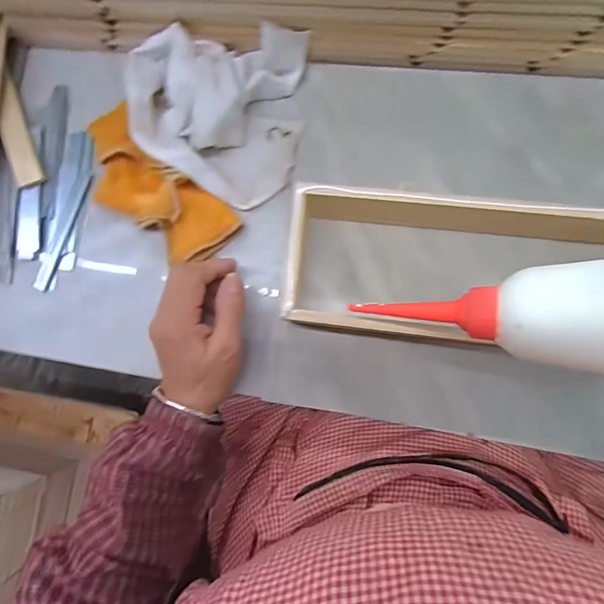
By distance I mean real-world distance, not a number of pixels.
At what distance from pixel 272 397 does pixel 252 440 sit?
89 mm

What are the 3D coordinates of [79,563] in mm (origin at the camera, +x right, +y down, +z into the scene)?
(-146, 172, 257)

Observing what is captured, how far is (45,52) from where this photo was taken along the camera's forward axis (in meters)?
0.373

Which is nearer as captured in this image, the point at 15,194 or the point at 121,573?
the point at 121,573

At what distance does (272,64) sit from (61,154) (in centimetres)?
21.4

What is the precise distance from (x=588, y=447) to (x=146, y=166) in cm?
44.3

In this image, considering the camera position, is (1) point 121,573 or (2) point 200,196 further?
(2) point 200,196

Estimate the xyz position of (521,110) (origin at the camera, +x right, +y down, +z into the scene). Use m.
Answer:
(0.190, -0.166, 0.338)

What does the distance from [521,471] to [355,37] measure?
39.9 cm

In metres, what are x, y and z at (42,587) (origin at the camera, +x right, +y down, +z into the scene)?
(-0.164, 0.180, 0.247)

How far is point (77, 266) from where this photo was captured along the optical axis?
0.364 meters

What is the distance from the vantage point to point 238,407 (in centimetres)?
41.0

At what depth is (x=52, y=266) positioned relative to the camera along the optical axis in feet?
1.190

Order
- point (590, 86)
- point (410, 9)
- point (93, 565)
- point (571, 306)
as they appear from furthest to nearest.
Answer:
point (590, 86), point (410, 9), point (93, 565), point (571, 306)

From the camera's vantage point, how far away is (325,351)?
0.332 m

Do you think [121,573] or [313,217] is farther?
[313,217]

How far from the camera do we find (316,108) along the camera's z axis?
348mm

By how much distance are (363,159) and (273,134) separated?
8.3cm

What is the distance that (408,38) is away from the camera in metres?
0.319

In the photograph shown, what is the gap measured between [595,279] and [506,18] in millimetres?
233

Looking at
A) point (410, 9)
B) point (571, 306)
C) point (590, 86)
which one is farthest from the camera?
point (590, 86)

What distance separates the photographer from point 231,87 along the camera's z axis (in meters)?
0.325

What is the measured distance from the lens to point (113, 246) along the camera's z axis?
36.9 centimetres
